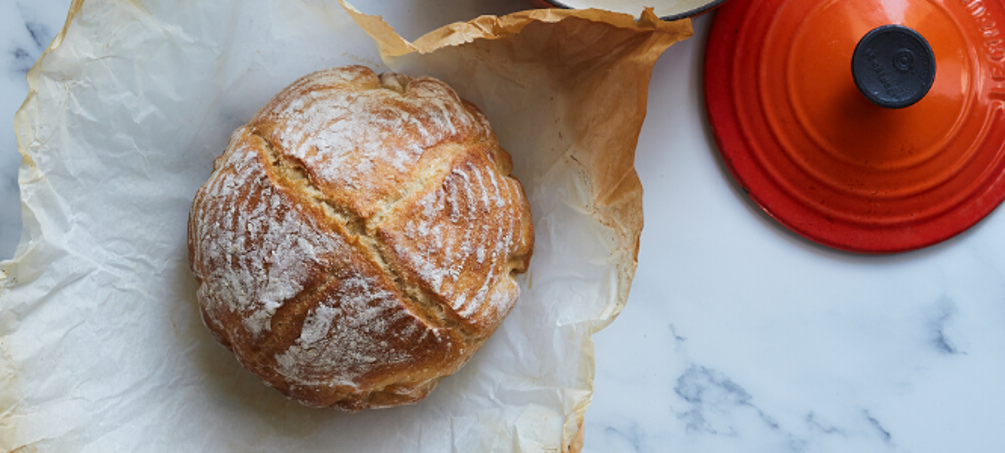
**I'm checking: the black lid knob further than 35 in from the camera? (yes/no)**
no

**Say the depth of the round bread loaf.**
about 19.2 in

**Estimate depth: the spot at pixel <442, 329>.**
about 19.9 in

**which one is more distant the spot at pixel <901, 366> or the spot at pixel <80, 52>**
the spot at pixel <901, 366>

**So is the spot at pixel <818, 281> further from the camera than 44 in, would you say? (yes/no)**
no

